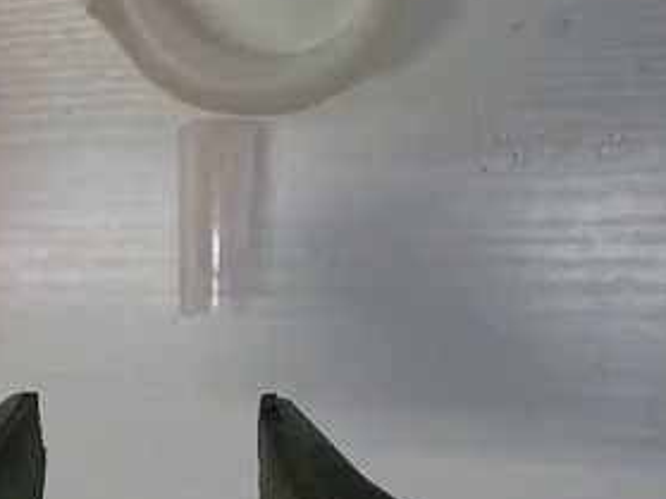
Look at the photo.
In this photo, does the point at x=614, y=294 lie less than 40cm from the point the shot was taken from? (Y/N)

Y

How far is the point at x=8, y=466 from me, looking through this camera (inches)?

It's about 4.5in away.

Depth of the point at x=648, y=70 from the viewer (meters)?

The camera is 0.177m from the point at x=648, y=70.

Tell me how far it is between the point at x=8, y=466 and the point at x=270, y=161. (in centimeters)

Estimated: 9.0cm.

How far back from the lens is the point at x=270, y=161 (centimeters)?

18.7cm from the camera.

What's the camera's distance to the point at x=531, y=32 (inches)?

I'd say 6.9in.

